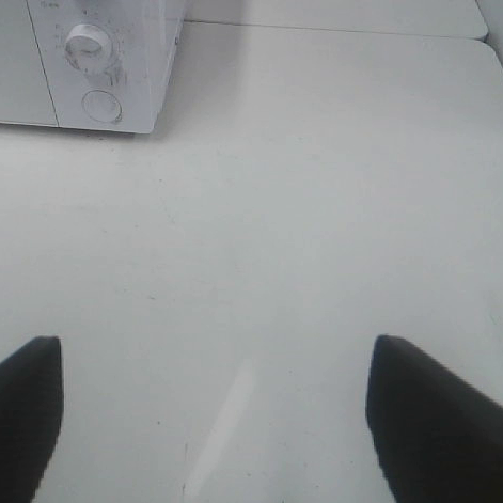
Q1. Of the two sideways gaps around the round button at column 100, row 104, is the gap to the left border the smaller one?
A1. yes

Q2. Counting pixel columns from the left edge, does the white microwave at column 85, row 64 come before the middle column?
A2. yes

